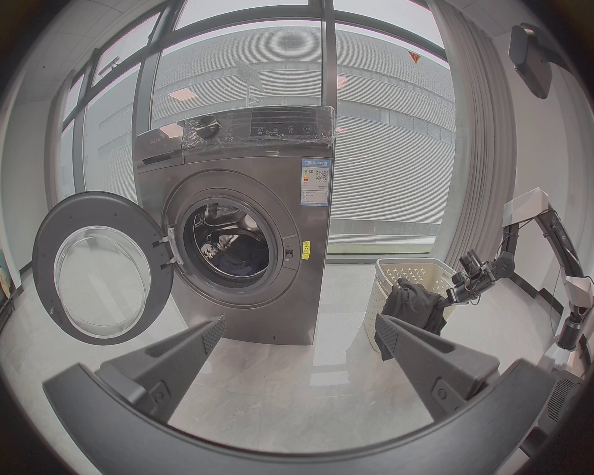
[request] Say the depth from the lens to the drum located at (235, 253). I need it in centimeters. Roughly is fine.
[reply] 70 centimeters
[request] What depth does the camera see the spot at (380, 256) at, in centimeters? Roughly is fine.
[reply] 126 centimeters
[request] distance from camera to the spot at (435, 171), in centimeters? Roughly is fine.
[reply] 102 centimeters
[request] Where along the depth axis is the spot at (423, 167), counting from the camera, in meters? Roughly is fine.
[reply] 1.01 meters
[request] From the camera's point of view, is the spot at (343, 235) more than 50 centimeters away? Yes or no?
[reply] yes
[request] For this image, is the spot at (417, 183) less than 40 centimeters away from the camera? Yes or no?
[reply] no
